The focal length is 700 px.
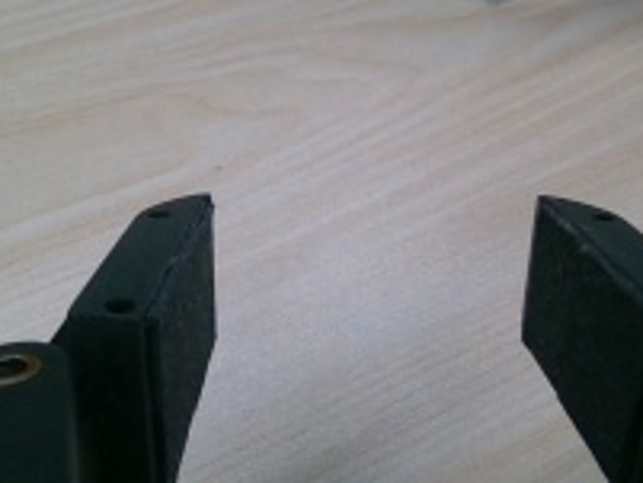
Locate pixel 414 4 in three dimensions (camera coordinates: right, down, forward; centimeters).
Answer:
(2.9, -7.3, 21.5)

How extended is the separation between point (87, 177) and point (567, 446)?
0.414 feet

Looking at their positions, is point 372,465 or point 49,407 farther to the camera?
point 372,465

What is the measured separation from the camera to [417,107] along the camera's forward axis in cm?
19.0

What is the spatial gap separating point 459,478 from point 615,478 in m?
0.055

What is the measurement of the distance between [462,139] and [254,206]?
0.059 m

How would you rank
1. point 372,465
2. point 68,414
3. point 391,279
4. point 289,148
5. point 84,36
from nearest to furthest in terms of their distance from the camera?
point 68,414 → point 372,465 → point 391,279 → point 289,148 → point 84,36

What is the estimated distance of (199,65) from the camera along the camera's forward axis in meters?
0.196

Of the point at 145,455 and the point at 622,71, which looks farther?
the point at 622,71

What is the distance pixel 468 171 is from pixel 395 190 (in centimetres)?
2.1

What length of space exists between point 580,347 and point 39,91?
0.156 meters

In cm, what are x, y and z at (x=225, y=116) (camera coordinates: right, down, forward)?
(-2.5, -3.3, 18.5)

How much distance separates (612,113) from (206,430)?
0.138 metres

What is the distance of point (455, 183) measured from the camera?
176 millimetres

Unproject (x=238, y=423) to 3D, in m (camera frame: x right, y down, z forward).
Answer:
(-0.017, 0.037, 0.139)

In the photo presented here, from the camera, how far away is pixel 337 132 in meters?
0.184

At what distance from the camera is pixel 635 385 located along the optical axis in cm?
7.9

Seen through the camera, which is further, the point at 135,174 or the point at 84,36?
the point at 84,36

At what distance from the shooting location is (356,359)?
5.82 inches

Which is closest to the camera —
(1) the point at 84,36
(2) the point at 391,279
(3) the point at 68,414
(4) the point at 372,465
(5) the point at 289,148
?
(3) the point at 68,414

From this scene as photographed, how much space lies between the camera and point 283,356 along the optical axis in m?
0.147

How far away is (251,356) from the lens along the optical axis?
147 mm

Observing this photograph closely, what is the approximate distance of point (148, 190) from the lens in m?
0.170
